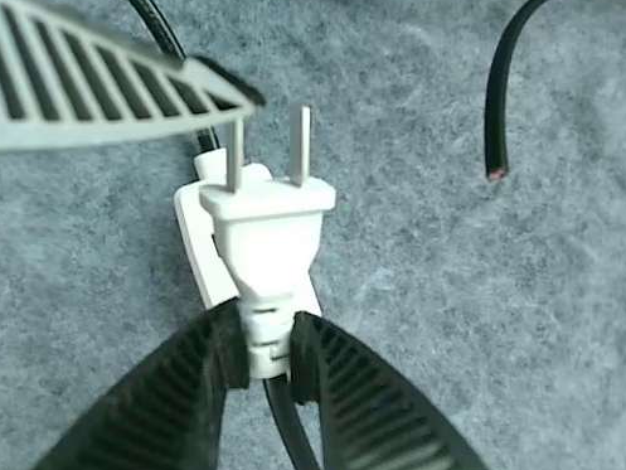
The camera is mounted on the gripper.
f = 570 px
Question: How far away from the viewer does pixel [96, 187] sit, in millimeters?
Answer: 187

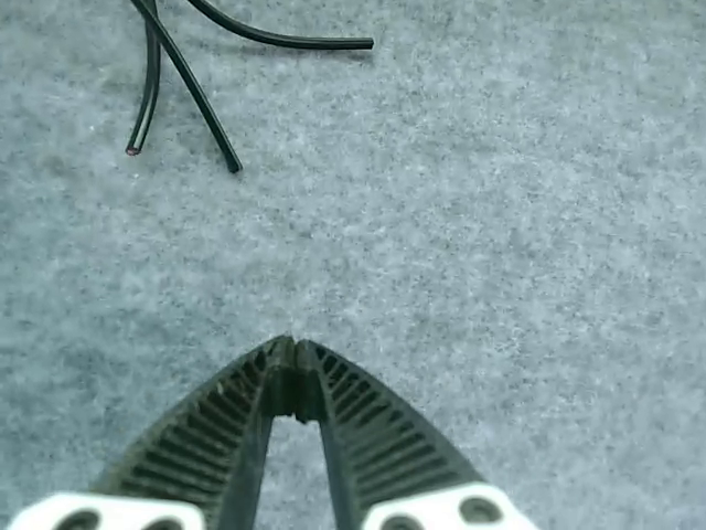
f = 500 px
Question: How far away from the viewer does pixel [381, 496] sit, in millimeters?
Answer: 79

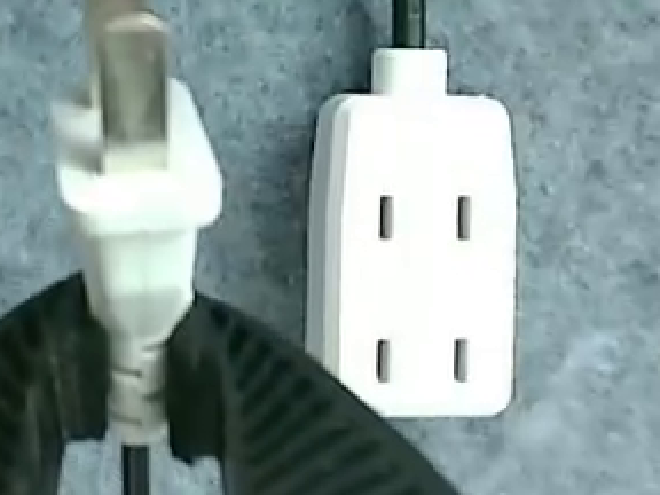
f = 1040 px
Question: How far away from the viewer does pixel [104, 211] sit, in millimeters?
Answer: 106

